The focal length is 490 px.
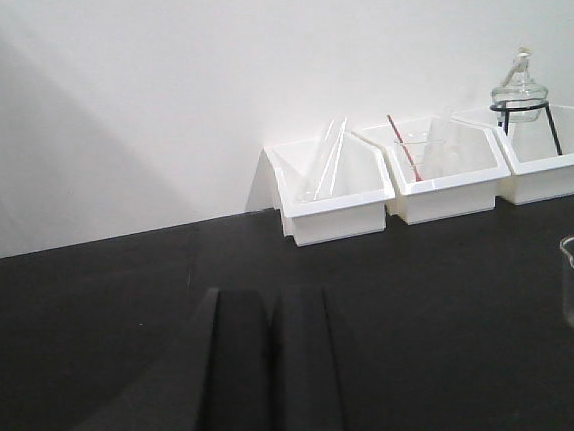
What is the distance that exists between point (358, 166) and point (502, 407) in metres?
0.454

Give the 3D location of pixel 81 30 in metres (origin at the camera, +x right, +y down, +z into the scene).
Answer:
(-0.321, -0.290, 0.755)

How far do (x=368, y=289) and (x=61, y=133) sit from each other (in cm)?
56.3

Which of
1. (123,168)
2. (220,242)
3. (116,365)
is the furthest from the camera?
(123,168)

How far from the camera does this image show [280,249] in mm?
690

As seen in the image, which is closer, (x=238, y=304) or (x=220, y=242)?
(x=238, y=304)

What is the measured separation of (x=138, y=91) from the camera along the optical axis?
2.605 ft

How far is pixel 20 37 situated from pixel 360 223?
0.590 m

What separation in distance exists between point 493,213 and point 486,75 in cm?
30.6

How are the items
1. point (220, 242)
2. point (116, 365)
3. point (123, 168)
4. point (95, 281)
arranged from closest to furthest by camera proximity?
1. point (116, 365)
2. point (95, 281)
3. point (220, 242)
4. point (123, 168)

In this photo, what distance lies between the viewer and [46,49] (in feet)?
2.478

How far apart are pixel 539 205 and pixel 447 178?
0.141 meters

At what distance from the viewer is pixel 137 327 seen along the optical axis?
542mm

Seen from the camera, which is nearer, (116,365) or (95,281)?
(116,365)

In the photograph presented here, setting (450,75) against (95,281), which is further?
(450,75)

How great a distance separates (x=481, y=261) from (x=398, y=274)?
0.309 feet

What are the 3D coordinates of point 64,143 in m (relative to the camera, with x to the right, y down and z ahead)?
(-0.366, -0.119, 0.800)

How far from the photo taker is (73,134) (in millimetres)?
798

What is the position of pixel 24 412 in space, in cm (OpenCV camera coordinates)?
(-22.7, 17.0, 43.0)

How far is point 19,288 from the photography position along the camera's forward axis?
69.3 centimetres

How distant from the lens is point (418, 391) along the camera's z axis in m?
0.387

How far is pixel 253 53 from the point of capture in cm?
80.4

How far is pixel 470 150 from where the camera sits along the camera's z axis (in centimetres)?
74.0
